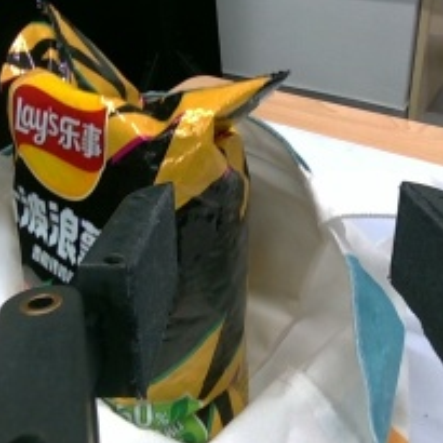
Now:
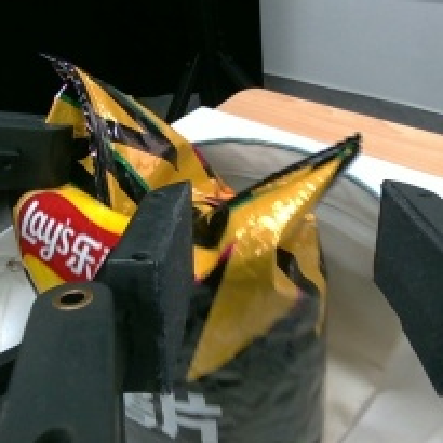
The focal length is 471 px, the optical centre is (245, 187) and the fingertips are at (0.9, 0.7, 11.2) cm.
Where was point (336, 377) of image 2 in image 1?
[255, 308]
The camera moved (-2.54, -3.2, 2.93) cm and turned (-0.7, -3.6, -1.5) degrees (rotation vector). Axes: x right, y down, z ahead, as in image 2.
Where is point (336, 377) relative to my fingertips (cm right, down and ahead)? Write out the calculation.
In image 1: (255, 308)
Lens distortion: small
Corrected for the turn = (255, 308) rotated by (0.7, 3.6, 1.5) degrees = (282, 303)
Parallax in y = 303 - 377 = -74 px
Pixels from centre = 303 - 187 = 116 px
Depth = (focal length × move down - pixels from centre × move ahead) / parallax = (471 × (-3.2) - 116 × 2.93) / (-74) = (-1507.2 - 339.88) / (-74) = -1847.08 / (-74) = 25.0 cm
Right of the camera = (x - centre x) × depth / focal length = (336 - 245) × 25.0 / 471 = 4.8 cm
Down from the camera = (y - centre y) × depth / focal length = (377 - 187) × 25.0 / 471 = 10.1 cm
From the fingertips = (right, down, depth) - fingertips = (4.8, 10.1, 25.0) - (0.9, 0.7, 11.2) = (3.9, 9.4, 13.8) cm
Between the fingers? no
